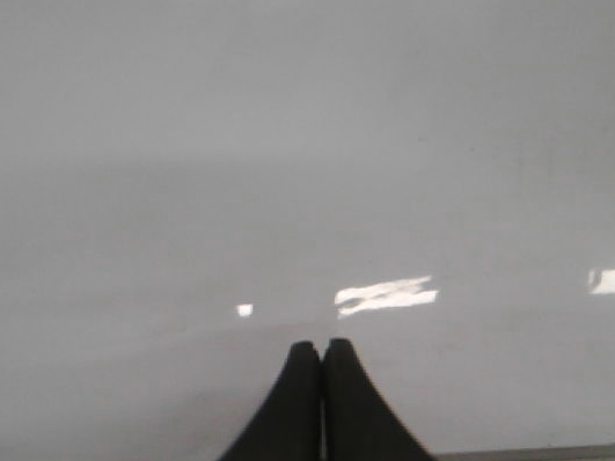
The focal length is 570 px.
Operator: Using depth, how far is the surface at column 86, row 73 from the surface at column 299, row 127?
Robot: 6.5cm
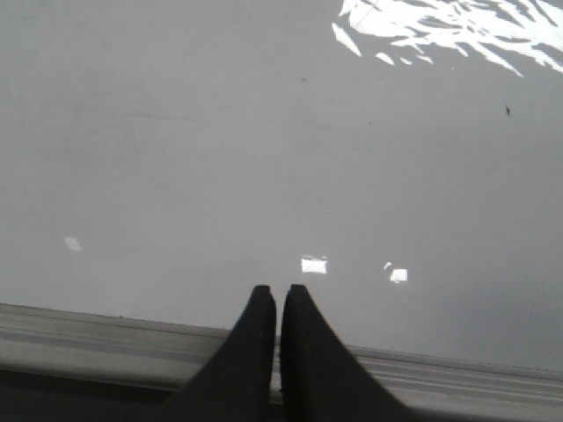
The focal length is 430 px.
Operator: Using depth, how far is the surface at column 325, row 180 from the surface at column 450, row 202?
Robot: 4.5cm
